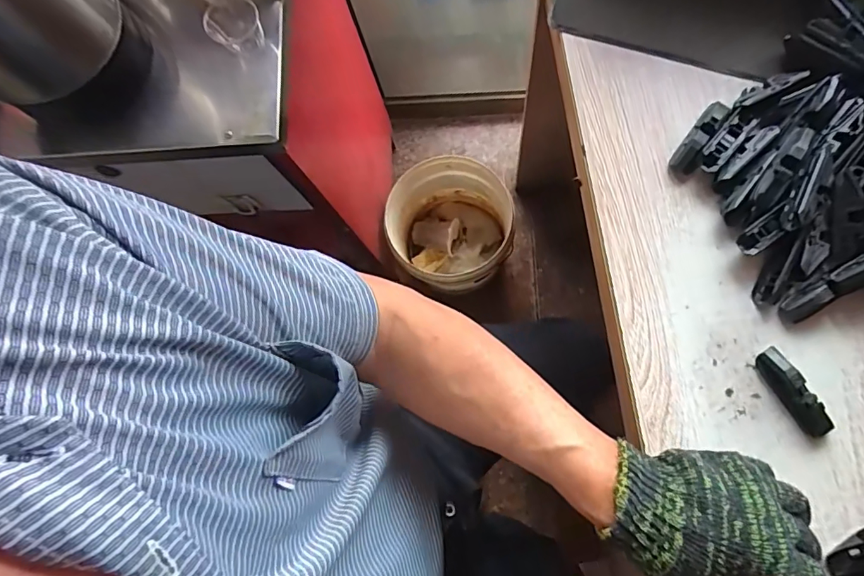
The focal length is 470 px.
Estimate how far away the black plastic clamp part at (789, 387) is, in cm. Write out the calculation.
Opposite edges: (762, 352), (827, 436)
True size ≈ 8.3 cm
Size in pixels = √((827 − 762)² + (436 − 352)²) = 106 px
Distance from the camera = focal length × true size / size in pixels = 470 × 8.3 / 106 = 36.8 cm
